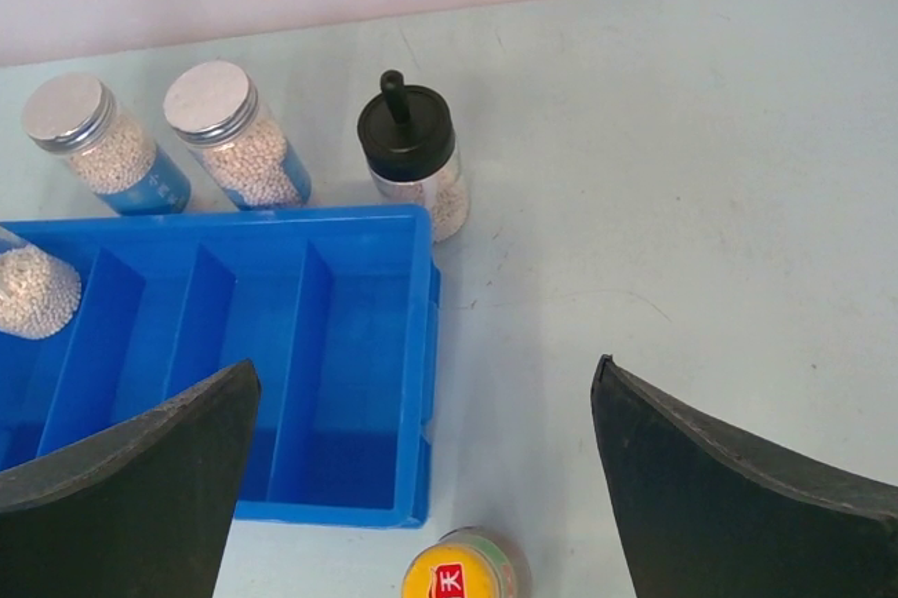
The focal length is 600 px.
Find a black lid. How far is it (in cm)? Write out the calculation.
Location: (404, 120)
Opposite edges: (382, 177), (431, 89)
Size in pixels = sqrt((431 - 382)**2 + (177 - 89)**2) = 101 px
Actual size ~ 6.5 cm
Distance from the camera = focal length * actual size / size in pixels = 600 * 6.5 / 101 = 38.6 cm
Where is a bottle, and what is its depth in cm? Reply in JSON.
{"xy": [80, 127], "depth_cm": 37.1}
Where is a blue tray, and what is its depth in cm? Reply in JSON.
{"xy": [206, 305], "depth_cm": 43.6}
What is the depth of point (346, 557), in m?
0.39
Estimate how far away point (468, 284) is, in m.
0.45
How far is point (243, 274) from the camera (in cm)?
47.4
